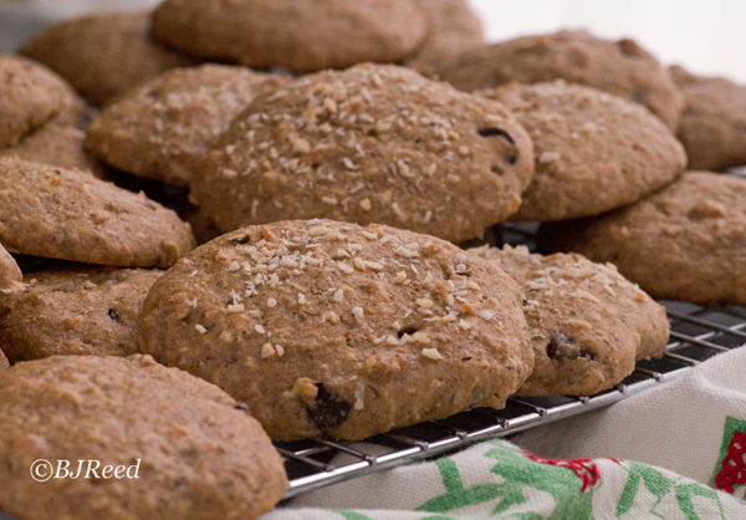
depth at the point at column 427, row 139	29.4cm
the chocolate chip at column 328, row 409 camera distance	22.8cm
camera-to-cookie at column 340, row 325 distance	23.7cm
the point at column 391, row 324 depth from viewpoint	23.9cm
distance between the chocolate chip at column 328, row 409 and the cookie at column 340, row 325	1.7cm
